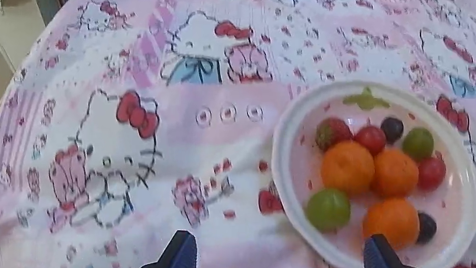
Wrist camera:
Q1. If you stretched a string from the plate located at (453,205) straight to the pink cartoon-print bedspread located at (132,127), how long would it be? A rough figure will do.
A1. 29 cm

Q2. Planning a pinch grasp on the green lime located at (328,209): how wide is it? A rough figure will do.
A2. 3 cm

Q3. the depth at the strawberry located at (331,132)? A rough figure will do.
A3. 24 cm

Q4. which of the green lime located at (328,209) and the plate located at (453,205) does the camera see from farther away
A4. The plate

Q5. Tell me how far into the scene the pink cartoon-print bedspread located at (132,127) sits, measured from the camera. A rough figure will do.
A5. 22 cm

